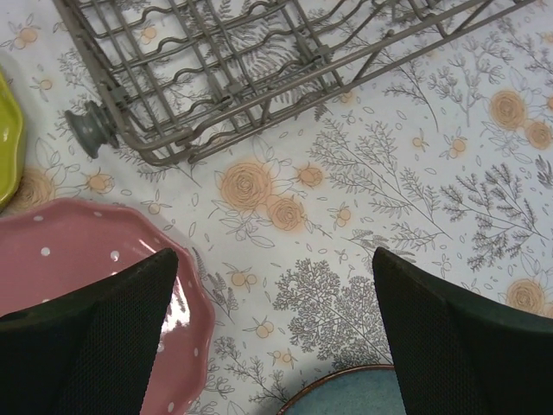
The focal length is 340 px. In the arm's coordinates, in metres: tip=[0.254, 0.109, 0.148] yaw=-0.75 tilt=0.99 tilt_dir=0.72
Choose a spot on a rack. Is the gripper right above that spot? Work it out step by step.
Rack: pixel (231, 69)
Going straight down, the gripper lands at: (252, 252)
Error right in the image ≈ -0.020 m
Error up in the image ≈ 0.156 m
Image right, in the arm's axes = (cos(yaw), sin(yaw)) = (cos(-0.75), sin(-0.75)) = (0.732, -0.682)
Image up, in the arm's axes = (-sin(yaw), cos(yaw)) = (0.682, 0.732)
Move = error right · image right + error up · image up = -0.020 · (0.732, -0.682) + 0.156 · (0.682, 0.732) = (0.092, 0.128) m
Target = tip + move = (0.254, 0.109) + (0.092, 0.128) = (0.346, 0.237) m
Distance to move = √(0.092² + 0.128²) = 0.158 m
Lined up (within 0.02 m)? 0.158 ≥ 0.02, so no
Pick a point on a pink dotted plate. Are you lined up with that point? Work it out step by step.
Pink dotted plate: pixel (60, 246)
Going straight down, the gripper lands at: (252, 252)
Error right in the image ≈ -0.146 m
Error up in the image ≈ 0.004 m
Image right, in the arm's axes = (cos(yaw), sin(yaw)) = (cos(-0.75), sin(-0.75)) = (0.732, -0.682)
Image up, in the arm's axes = (-sin(yaw), cos(yaw)) = (0.682, 0.732)
Move = error right · image right + error up · image up = -0.146 · (0.732, -0.682) + 0.004 · (0.682, 0.732) = (-0.104, 0.103) m
Target = tip + move = (0.254, 0.109) + (-0.104, 0.103) = (0.150, 0.212) m
Distance to move = √((-0.104)² + 0.103²) = 0.146 m
Lined up (within 0.02 m)? 0.146 ≥ 0.02, so no
